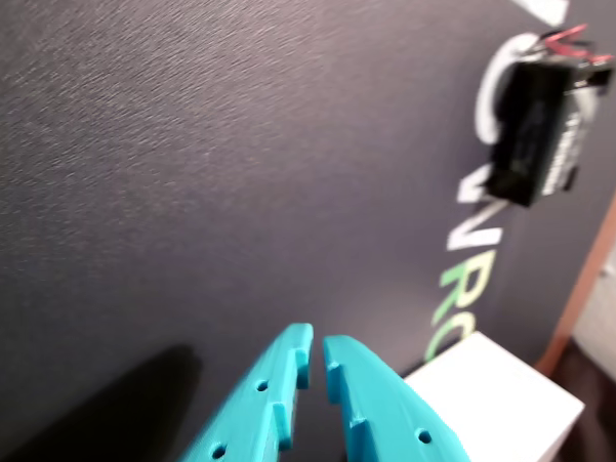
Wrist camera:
Locate the battery pack and estimate the distance from the camera (cm).
Answer:
x=544, y=121, 18.1 cm
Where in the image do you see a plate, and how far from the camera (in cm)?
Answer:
I don't see the plate anywhere in the frame.
